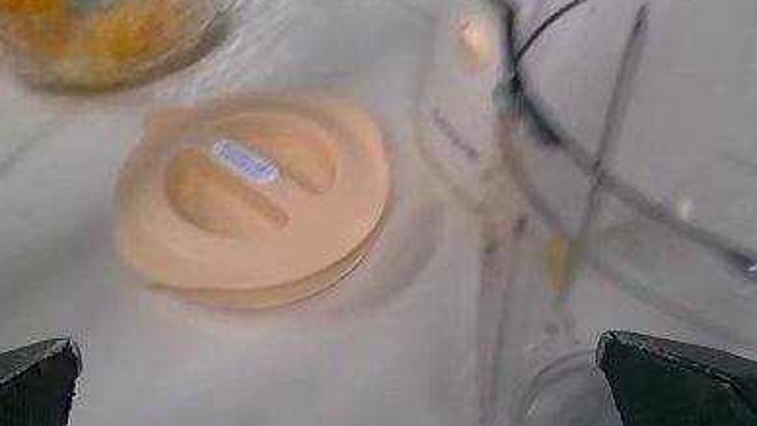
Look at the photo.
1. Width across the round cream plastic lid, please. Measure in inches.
5.0
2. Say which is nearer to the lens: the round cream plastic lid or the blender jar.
blender jar
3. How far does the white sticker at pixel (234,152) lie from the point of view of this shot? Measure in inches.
14.7
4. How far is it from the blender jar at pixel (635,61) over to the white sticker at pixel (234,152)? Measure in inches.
8.0
